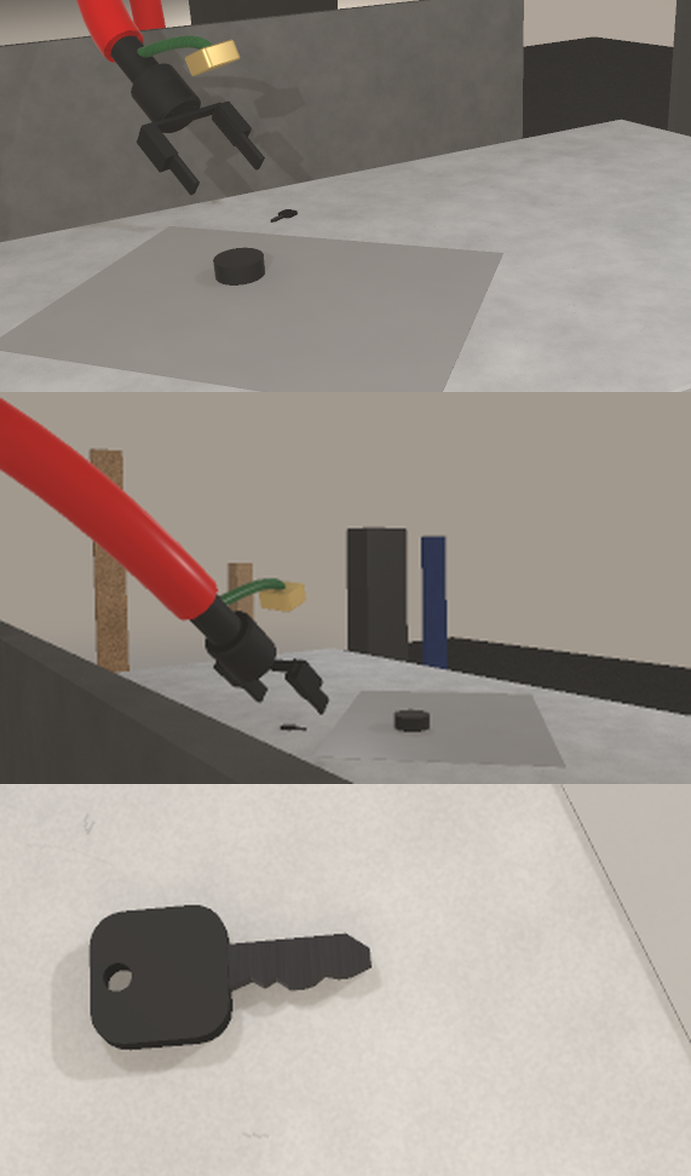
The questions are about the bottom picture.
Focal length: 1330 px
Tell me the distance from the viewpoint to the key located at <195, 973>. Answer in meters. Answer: roughly 0.180 m
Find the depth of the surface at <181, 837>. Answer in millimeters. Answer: roughly 190 mm
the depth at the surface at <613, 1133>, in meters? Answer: roughly 0.173 m
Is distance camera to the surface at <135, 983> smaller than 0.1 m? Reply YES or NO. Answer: NO
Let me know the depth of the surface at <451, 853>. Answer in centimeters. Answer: roughly 18.6 cm
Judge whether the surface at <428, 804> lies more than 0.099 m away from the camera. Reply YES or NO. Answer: YES
